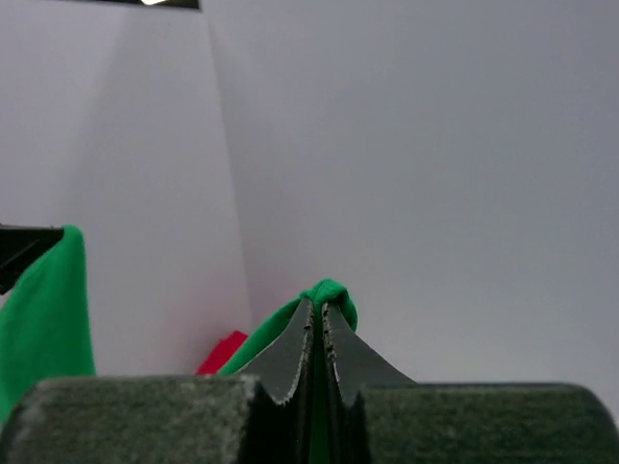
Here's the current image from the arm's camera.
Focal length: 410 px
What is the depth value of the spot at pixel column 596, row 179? I'd say 64.3 centimetres.
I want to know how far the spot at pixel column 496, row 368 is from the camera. Somewhere near 84.8 centimetres.
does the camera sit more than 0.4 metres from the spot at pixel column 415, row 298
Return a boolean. True
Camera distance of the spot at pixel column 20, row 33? I'd estimate 75.8 centimetres.
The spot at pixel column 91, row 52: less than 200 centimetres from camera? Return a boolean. True
